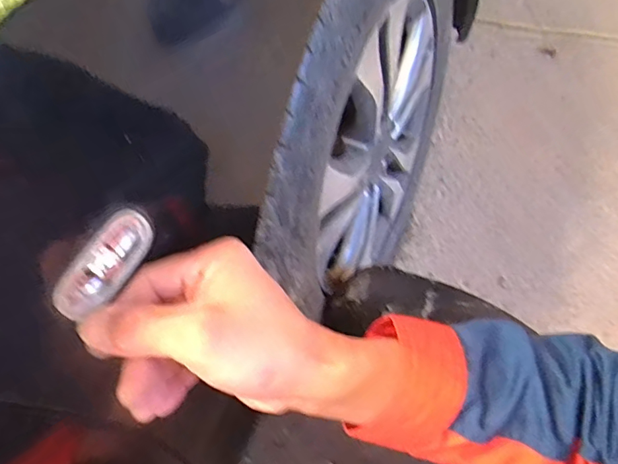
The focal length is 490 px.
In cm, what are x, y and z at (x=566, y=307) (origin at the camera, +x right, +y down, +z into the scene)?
(50.0, 14.5, 90.7)

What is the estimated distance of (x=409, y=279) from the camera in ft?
2.145

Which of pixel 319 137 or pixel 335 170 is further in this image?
pixel 335 170

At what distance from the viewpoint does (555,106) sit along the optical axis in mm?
1152

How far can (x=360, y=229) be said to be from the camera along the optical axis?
76.4 centimetres

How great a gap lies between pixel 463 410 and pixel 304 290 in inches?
11.46

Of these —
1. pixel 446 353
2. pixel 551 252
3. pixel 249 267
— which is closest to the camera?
pixel 249 267

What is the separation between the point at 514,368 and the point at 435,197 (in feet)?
2.542

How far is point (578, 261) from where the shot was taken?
951 millimetres

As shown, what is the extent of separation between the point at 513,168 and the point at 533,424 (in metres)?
0.884

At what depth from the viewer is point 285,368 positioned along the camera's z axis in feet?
0.818

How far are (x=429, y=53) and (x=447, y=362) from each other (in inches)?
24.90

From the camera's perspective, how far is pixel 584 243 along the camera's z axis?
97.1 centimetres

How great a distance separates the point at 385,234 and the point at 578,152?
0.533 meters

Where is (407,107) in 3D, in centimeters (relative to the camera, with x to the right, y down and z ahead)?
(15.8, -19.8, 79.2)

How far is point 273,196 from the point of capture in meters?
0.468

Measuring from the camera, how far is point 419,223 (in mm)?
1038

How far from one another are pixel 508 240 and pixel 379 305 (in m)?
0.505

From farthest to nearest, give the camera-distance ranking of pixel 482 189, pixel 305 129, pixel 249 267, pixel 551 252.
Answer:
pixel 482 189
pixel 551 252
pixel 305 129
pixel 249 267

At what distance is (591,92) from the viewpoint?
44.97 inches

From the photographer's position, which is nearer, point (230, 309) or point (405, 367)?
point (230, 309)

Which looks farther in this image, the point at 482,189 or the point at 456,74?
the point at 456,74

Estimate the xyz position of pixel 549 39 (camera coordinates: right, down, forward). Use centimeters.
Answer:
(61.6, -49.0, 125.8)
